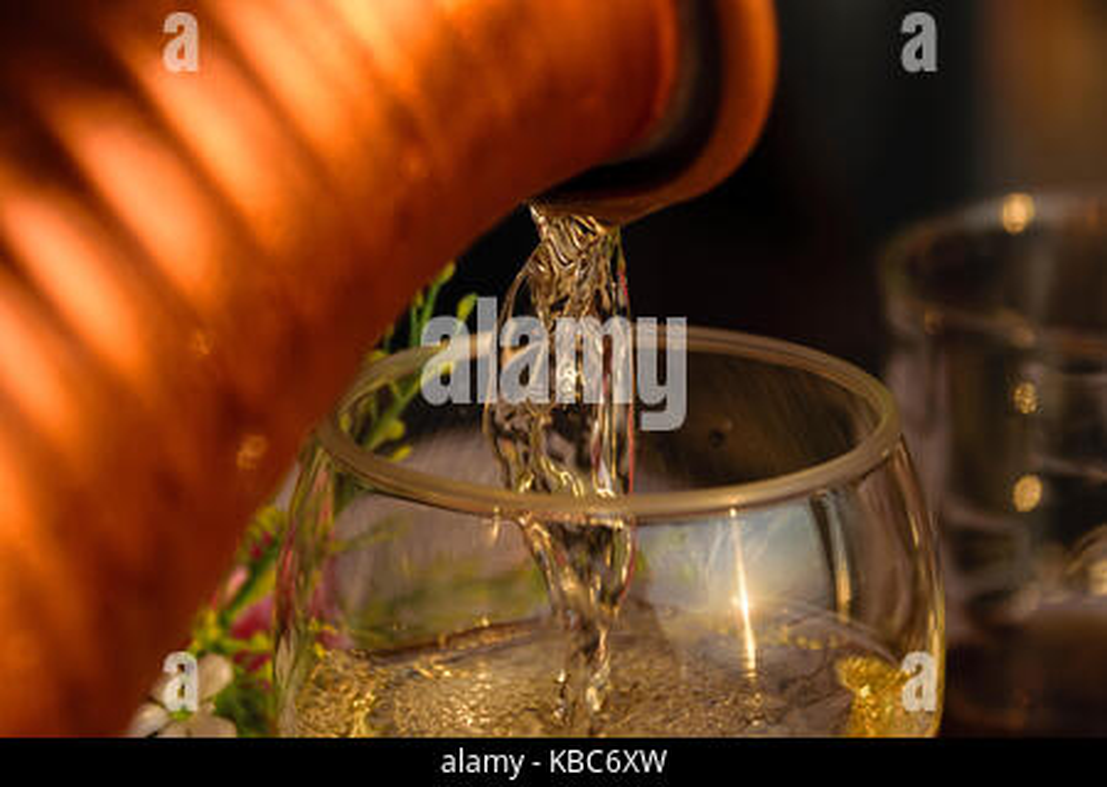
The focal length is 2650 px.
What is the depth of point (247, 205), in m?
0.249
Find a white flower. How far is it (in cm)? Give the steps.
Location: (195, 721)
Endpoints: (129, 736), (232, 680)
Apparent size = √((232 - 129)² + (736 - 680)²) = 117 px
Real size ≈ 1.8 cm
Distance = focal length · real size / apparent size = 2650 · 1.8 / 117 = 40.8 cm
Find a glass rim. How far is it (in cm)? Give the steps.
Location: (645, 500)
Endpoints: (345, 470), (896, 426)
Apparent size = √((896 - 345)² + (470 - 426)²) = 553 px
Real size ≈ 6.8 cm
Distance = focal length · real size / apparent size = 2650 · 6.8 / 553 = 32.6 cm
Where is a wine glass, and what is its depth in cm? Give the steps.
Location: (699, 601)
Endpoints: (281, 581), (931, 552)
Apparent size = √((931 - 281)² + (581 - 552)²) = 651 px
Real size ≈ 8.4 cm
Distance = focal length · real size / apparent size = 2650 · 8.4 / 651 = 34.2 cm
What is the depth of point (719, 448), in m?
0.359
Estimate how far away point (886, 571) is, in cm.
34.5
